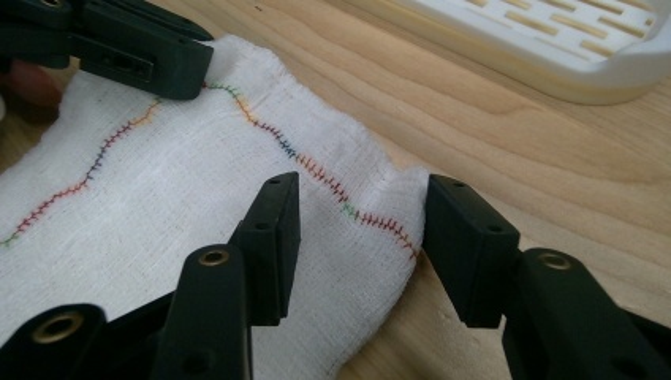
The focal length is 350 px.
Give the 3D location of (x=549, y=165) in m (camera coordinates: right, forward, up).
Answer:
(0.078, 0.124, 0.009)

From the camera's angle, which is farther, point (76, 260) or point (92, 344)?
point (76, 260)

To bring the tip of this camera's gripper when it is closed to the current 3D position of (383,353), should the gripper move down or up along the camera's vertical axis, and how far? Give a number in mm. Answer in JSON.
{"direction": "down", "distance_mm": 40}

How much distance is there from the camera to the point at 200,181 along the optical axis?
107 millimetres

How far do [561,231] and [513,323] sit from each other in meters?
0.062

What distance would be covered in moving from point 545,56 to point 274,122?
0.105m

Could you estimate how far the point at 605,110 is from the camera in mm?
134

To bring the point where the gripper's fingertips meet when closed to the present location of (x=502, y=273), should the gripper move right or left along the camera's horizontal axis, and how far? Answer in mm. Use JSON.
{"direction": "right", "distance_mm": 25}

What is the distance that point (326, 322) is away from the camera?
8.4cm

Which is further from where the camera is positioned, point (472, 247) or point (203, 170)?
point (203, 170)

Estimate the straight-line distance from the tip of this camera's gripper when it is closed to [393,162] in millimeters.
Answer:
22

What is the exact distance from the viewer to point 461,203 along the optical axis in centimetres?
8.0

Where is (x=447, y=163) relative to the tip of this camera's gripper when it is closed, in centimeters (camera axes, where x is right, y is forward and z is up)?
(3.2, 1.4, 1.6)

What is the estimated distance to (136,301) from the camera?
9.2 centimetres

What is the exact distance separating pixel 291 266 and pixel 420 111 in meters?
0.088

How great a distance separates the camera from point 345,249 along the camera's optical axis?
3.66 inches

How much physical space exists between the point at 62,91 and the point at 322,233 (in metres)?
0.144

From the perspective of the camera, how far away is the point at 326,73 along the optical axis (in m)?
0.152

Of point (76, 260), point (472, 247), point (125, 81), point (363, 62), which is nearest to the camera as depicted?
point (472, 247)

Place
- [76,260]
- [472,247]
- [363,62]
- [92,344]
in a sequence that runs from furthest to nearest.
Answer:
1. [363,62]
2. [76,260]
3. [472,247]
4. [92,344]

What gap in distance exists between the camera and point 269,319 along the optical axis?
0.230ft

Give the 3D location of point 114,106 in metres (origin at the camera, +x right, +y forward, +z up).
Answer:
(-0.082, 0.128, 0.031)

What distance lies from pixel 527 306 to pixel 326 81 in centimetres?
11.8

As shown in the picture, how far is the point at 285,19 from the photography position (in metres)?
0.171

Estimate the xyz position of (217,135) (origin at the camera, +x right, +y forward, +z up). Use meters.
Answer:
(-0.040, 0.118, 0.019)

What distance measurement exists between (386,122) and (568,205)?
0.070 m

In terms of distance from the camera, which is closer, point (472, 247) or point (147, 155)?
point (472, 247)
